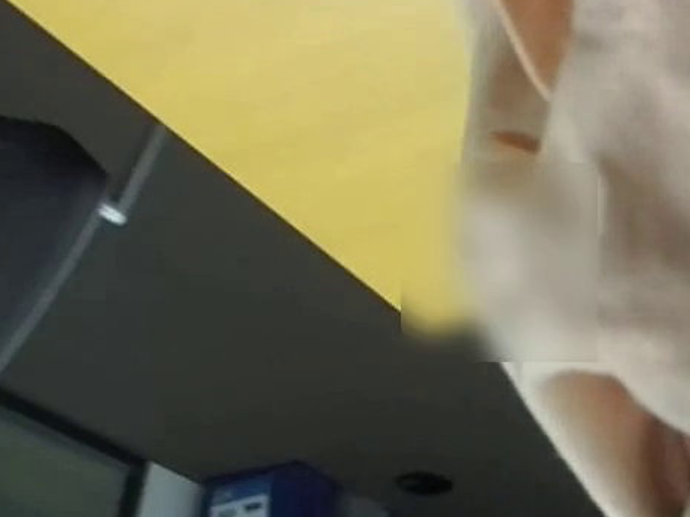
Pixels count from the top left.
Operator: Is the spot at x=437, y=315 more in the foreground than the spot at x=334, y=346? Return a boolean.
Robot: true
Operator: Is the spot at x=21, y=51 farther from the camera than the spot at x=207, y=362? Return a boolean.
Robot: false
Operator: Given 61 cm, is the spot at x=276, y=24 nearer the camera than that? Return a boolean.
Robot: false
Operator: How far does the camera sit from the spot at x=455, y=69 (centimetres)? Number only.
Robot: 84.6
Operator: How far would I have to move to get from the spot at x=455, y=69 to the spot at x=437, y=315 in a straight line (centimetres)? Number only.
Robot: 38.9
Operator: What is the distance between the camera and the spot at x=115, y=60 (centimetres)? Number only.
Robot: 90.4
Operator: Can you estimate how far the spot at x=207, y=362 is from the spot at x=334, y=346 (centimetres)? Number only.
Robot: 45.3
